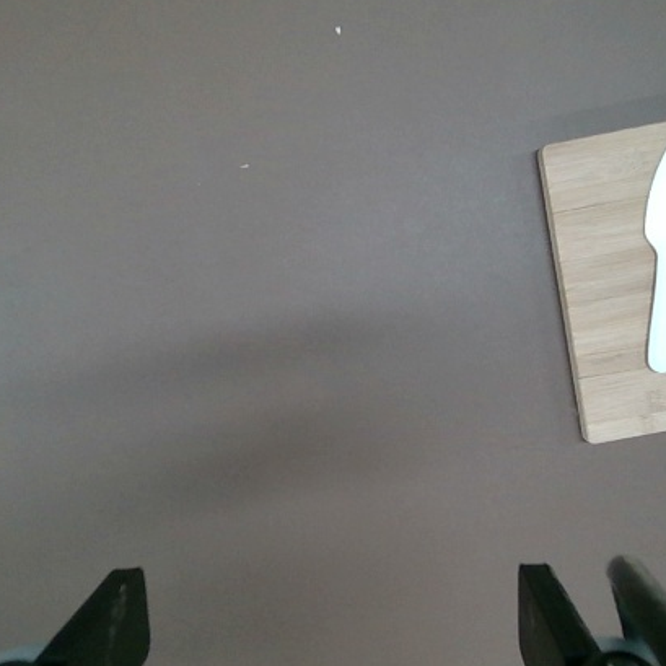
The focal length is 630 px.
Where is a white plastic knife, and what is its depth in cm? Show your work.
Position in the image: (660, 214)
Endpoints: (660, 372), (664, 153)
Apparent span = √((664 − 660)² + (372 − 153)²) = 219 px
Actual span ≈ 16.8 cm
Depth = focal length × actual span ÷ apparent span = 630 × 16.8 ÷ 219 = 48.3 cm
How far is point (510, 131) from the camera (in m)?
0.489
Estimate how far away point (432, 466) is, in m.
0.520
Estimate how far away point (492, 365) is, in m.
0.510
